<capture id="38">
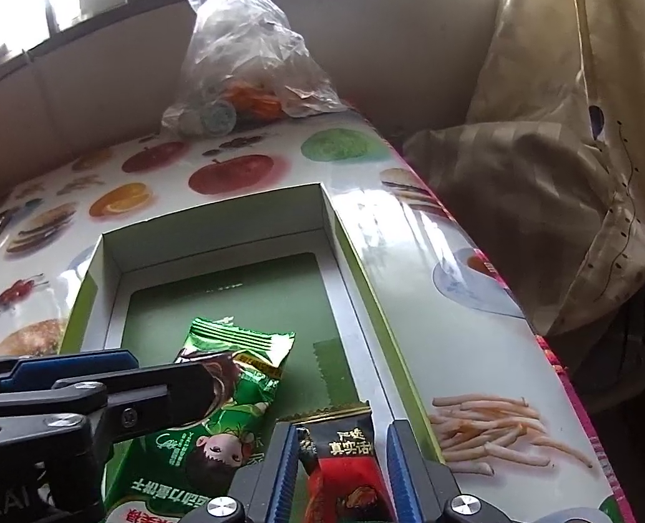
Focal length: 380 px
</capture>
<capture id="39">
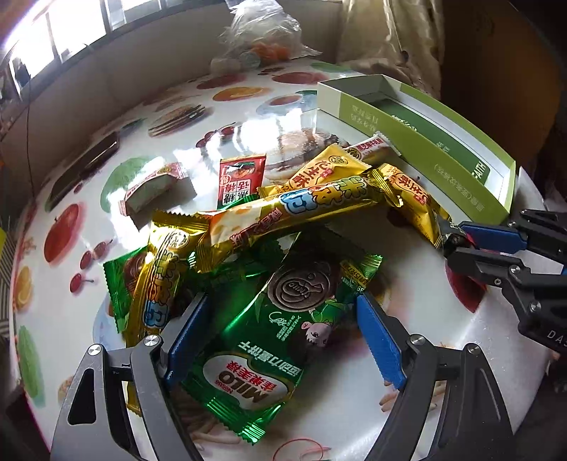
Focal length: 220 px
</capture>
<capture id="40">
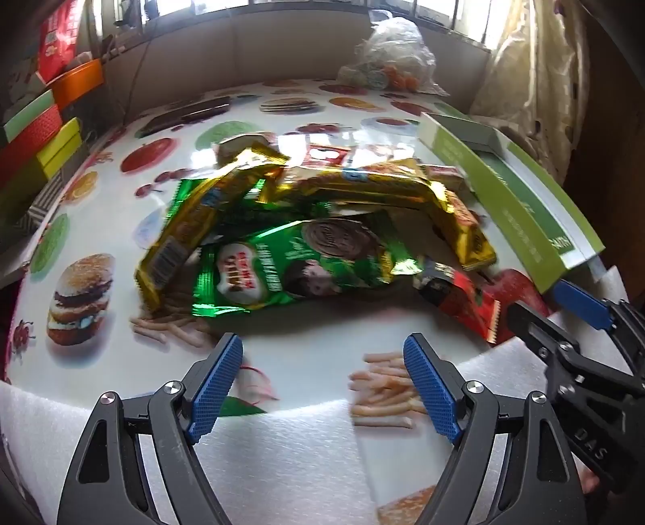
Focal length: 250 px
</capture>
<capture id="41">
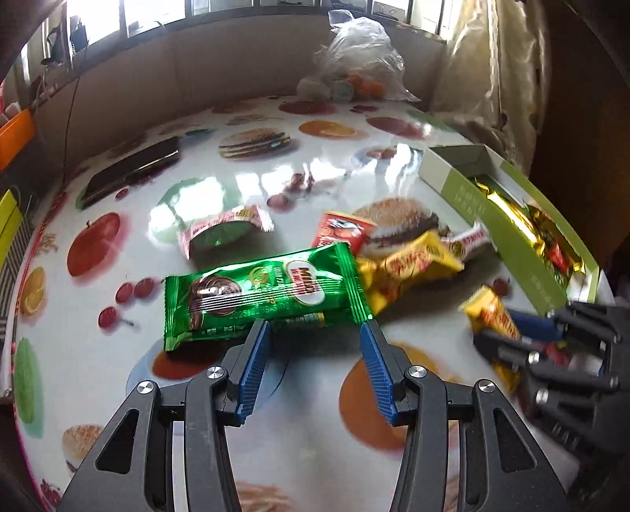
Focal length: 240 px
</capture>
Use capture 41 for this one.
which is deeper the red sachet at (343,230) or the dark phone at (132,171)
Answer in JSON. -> {"estimate": "dark phone"}
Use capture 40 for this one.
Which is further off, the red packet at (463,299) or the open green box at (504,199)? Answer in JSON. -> {"estimate": "open green box"}
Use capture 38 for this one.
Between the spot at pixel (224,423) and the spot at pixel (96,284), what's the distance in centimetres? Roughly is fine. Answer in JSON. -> {"estimate_cm": 13}
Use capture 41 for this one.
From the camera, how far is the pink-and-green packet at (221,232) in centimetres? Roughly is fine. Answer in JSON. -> {"estimate_cm": 16}
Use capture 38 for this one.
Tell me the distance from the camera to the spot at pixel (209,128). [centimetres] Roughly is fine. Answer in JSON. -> {"estimate_cm": 45}
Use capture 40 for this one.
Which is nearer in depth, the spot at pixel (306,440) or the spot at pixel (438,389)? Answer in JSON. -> {"estimate": "spot at pixel (438,389)"}
